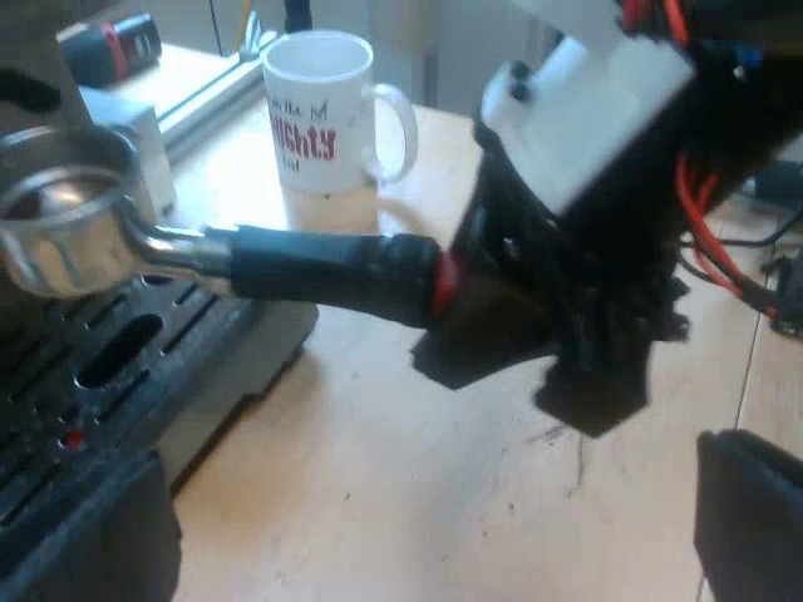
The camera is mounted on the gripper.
Q1. I'm about to grab the mug. How wide is it? I need it in millimetres. Digits only.
A1. 104

Q2. depth of the drip tray
I need it in millimetres. Digits only.
A2. 385

